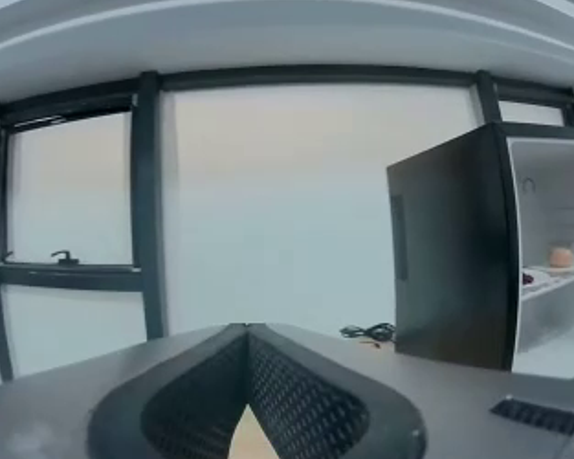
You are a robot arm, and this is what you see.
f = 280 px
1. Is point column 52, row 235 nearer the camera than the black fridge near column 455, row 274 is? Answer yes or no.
no
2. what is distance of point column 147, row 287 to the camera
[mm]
About 1006 mm.
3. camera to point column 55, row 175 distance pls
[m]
Roughly 0.982 m.
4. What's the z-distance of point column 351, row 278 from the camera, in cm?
It's about 115.8 cm away.
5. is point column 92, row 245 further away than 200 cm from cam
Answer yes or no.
no
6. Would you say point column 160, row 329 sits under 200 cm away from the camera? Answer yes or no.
yes
